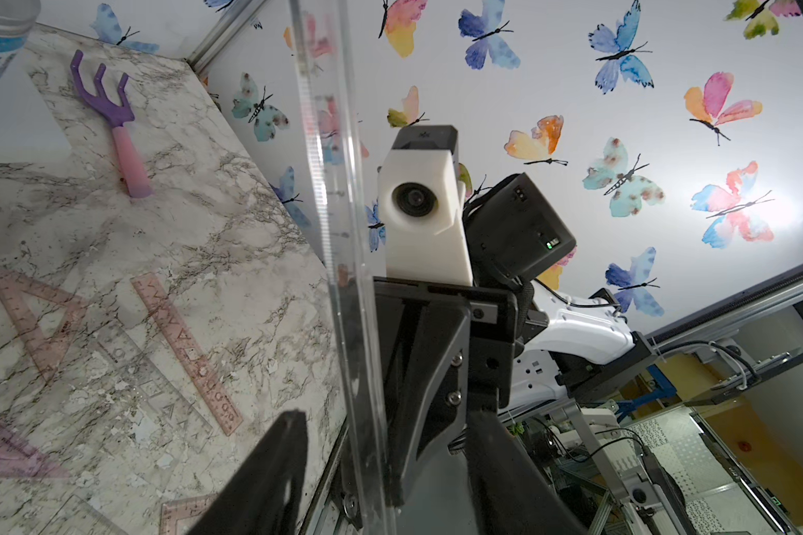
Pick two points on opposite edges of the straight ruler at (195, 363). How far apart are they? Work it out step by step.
Actual size ≈ 21.0 cm
Edge pixels: (141, 276), (235, 428)
Size in pixels = sqrt((235 - 141)^2 + (428 - 276)^2) = 179 px
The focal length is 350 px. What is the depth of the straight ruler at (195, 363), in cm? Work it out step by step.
Distance from the camera = focal length * actual size / size in pixels = 350 * 21.0 / 179 = 41.1 cm
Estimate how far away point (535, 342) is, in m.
0.338
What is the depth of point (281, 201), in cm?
86.2
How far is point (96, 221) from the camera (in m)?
0.410
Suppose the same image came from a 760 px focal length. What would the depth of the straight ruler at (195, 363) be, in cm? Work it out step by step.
Distance from the camera = focal length * actual size / size in pixels = 760 * 21.0 / 179 = 89.2 cm
